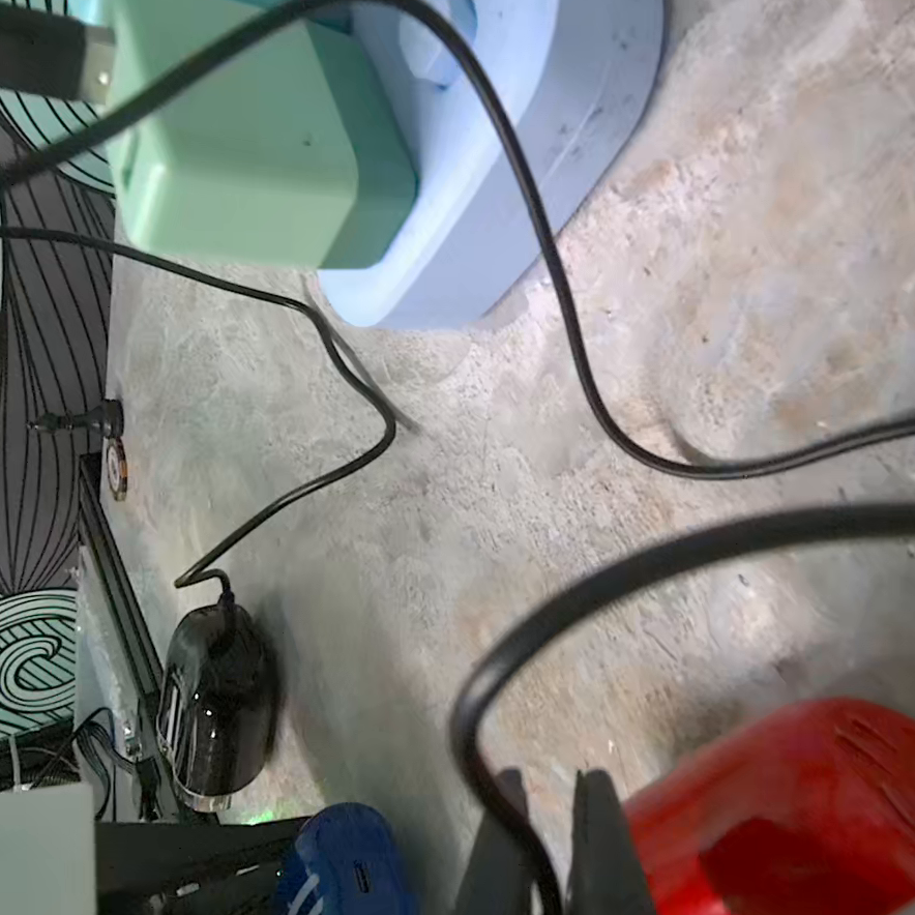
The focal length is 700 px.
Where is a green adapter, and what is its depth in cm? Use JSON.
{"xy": [262, 122], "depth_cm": 11.5}
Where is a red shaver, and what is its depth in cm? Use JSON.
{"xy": [854, 876], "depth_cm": 8.2}
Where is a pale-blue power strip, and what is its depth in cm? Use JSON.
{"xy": [552, 69], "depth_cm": 11.1}
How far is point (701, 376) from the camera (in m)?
0.12
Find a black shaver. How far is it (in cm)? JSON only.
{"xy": [219, 715], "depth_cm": 27.0}
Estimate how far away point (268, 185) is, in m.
0.12
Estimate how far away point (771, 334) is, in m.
0.11
